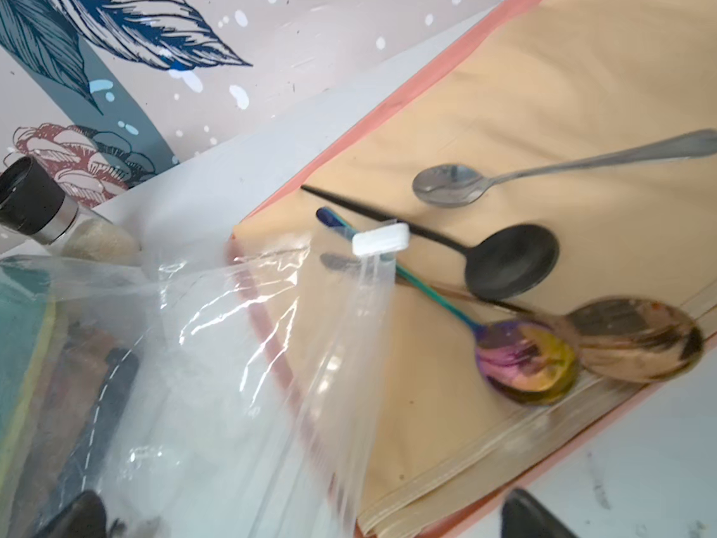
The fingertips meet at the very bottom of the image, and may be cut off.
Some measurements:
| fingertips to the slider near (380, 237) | 0.162 m. |
